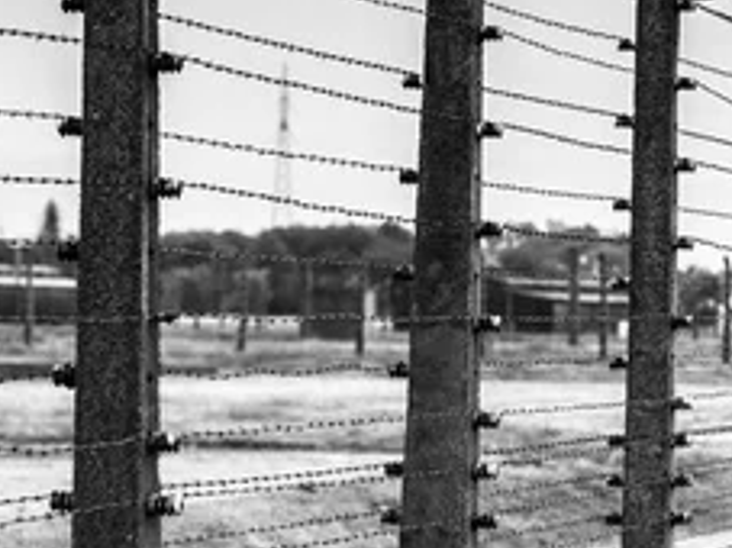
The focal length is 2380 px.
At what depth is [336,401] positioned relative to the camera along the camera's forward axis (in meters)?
36.5

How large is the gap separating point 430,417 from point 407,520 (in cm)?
36

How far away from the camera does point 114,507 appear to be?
20.1ft

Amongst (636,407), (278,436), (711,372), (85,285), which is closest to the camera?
(85,285)

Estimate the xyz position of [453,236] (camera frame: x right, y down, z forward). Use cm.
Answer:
(29, -12, 784)

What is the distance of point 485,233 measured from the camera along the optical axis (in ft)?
26.1

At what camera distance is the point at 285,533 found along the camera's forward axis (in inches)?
730

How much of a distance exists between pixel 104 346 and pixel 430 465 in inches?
78.9

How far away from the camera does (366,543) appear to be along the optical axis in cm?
1917

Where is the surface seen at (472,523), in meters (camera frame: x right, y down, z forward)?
(0.36, 0.84, 7.97)

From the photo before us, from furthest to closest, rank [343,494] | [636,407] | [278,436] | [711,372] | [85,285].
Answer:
[711,372], [278,436], [343,494], [636,407], [85,285]

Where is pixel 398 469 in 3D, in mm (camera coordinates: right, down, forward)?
(108, 650, 7950)

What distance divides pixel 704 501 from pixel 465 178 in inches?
592

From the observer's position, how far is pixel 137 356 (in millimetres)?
6113

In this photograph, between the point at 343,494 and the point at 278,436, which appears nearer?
the point at 343,494

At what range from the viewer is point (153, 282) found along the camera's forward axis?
6.19 m

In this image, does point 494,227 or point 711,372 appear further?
point 711,372

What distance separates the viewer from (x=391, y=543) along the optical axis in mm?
19028

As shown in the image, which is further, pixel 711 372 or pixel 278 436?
pixel 711 372

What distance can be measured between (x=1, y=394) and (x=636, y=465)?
27077 millimetres

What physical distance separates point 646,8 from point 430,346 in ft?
7.92

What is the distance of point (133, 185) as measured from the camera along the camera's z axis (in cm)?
610

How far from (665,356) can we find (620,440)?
39 cm
